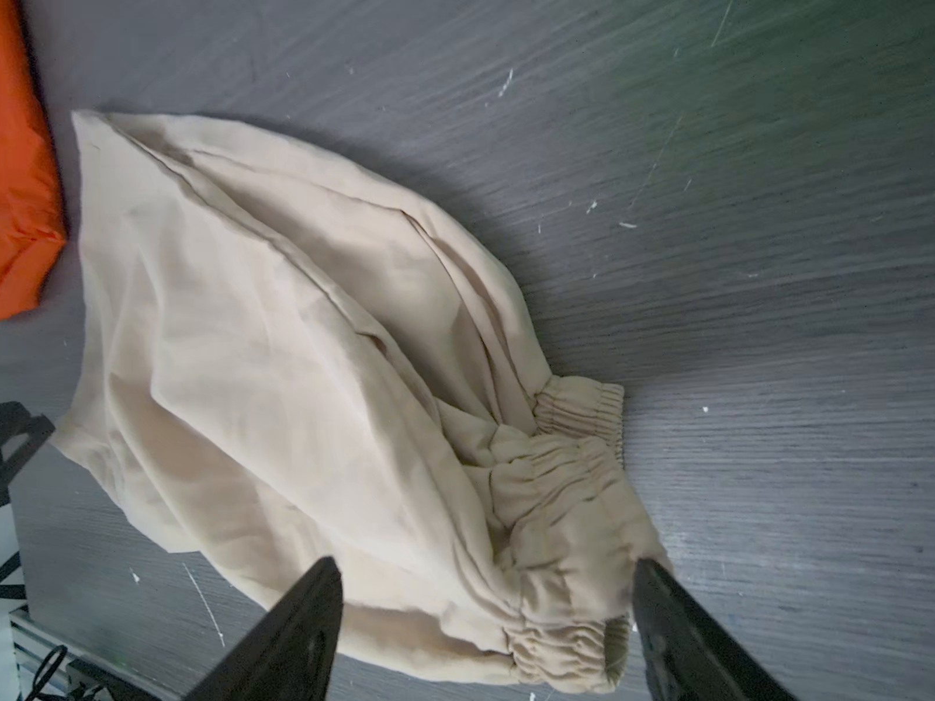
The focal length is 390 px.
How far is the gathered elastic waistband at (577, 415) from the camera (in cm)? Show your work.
Real size ≈ 3.7 cm
Edges: (535, 406), (622, 425)
Size in pixels = √((622 - 535)² + (425 - 406)²) = 89 px
Depth = focal length × real size / size in pixels = 390 × 3.7 / 89 = 16.2 cm
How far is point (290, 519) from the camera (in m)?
0.251
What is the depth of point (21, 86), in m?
0.379
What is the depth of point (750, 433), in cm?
15.8
